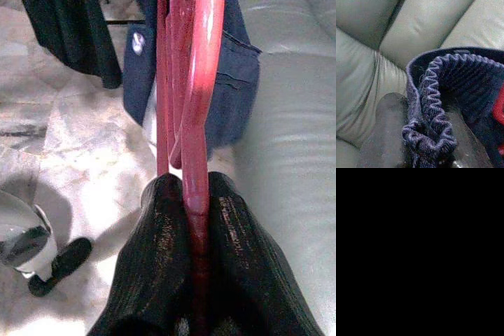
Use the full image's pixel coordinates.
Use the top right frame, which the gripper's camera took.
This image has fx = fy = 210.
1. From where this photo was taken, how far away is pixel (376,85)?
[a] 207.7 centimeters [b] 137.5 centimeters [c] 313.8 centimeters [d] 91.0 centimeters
d
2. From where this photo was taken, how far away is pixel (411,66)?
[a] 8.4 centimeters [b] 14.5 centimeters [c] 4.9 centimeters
a
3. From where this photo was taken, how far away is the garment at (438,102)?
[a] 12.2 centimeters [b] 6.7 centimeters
b
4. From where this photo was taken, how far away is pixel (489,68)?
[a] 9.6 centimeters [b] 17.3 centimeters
a
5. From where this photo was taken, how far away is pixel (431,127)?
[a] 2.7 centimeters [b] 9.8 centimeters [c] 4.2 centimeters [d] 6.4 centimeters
d
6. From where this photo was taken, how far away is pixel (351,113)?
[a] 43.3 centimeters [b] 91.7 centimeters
b
